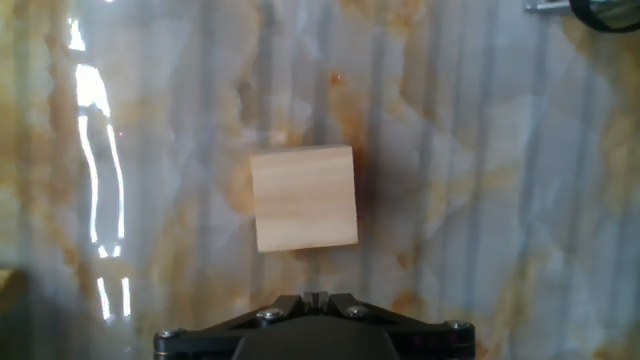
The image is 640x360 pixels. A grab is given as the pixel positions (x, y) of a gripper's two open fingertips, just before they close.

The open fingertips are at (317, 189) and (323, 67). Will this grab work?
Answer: No

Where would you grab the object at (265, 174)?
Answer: [[240, 197], [364, 187]]

